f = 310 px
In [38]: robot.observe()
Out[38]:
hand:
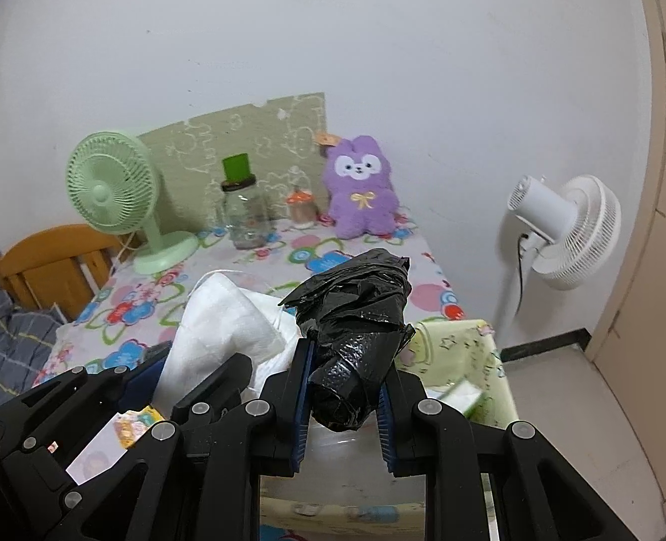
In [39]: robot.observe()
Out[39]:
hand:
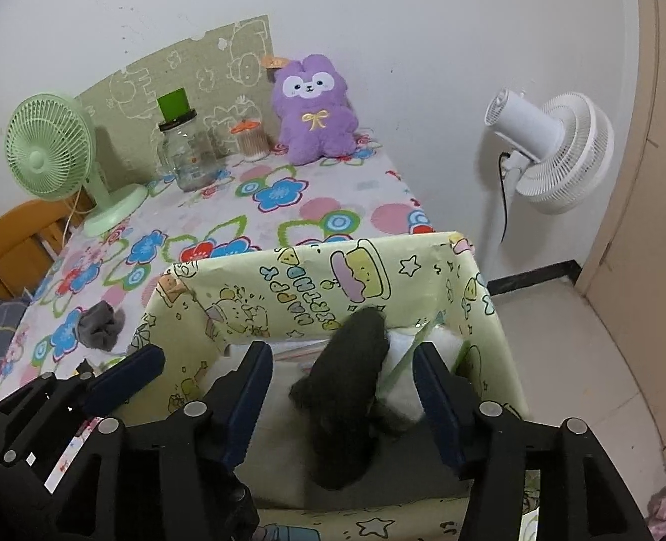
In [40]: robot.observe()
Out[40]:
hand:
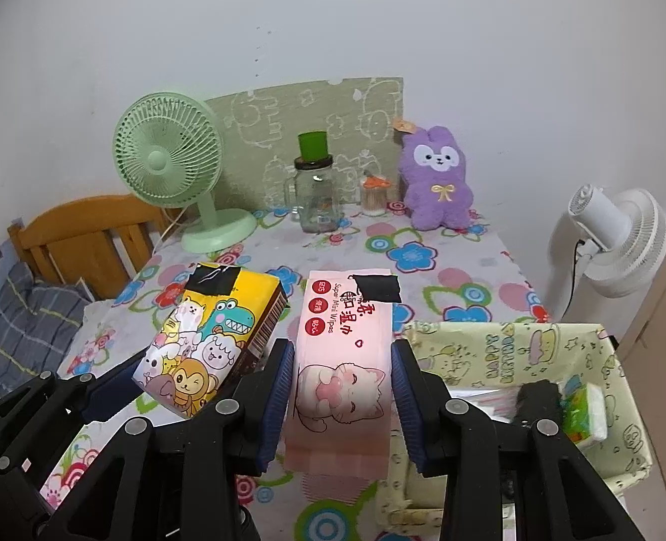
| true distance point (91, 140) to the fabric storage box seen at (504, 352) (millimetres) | 1013 |
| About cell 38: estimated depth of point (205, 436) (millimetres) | 71 |
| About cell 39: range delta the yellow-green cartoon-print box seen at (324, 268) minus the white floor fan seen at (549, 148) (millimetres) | -279 |
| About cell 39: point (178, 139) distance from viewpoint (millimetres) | 454 |
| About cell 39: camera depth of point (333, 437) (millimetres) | 146 |
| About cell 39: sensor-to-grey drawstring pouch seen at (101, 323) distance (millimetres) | 269 |
